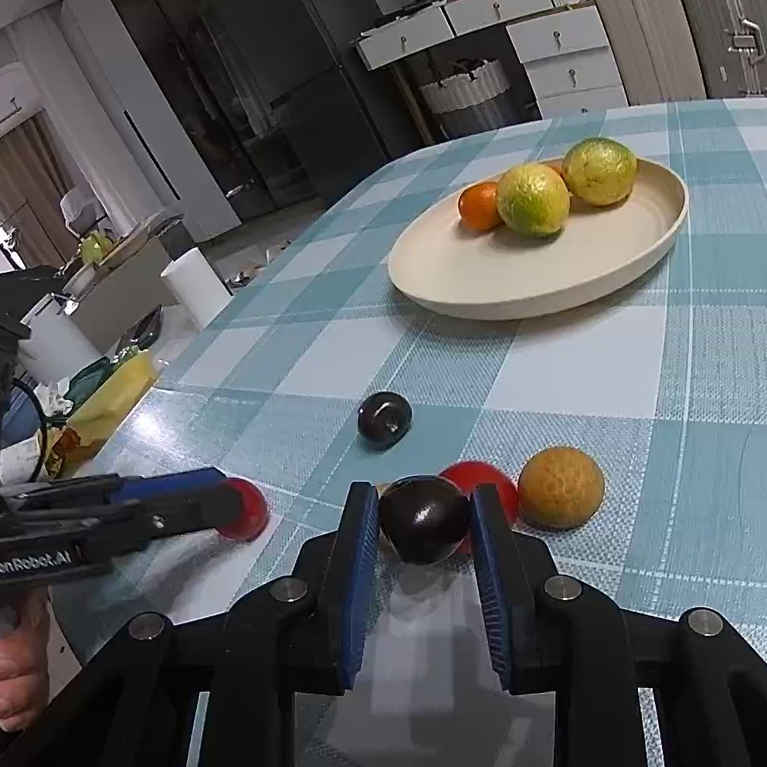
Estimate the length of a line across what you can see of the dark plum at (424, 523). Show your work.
Real span: about 2.4 cm
Edges: (424, 475), (424, 565)
Span in the image = 565 - 475 = 90 px
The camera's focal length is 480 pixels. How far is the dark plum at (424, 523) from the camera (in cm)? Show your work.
Depth = focal length * real span / span in the image = 480 * 2.4 / 90 = 12.8 cm
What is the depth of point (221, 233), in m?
3.05
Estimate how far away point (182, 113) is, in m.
2.33
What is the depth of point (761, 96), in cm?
105.5
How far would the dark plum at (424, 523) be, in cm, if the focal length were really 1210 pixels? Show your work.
Depth = focal length * real span / span in the image = 1210 * 2.4 / 90 = 32.3 cm
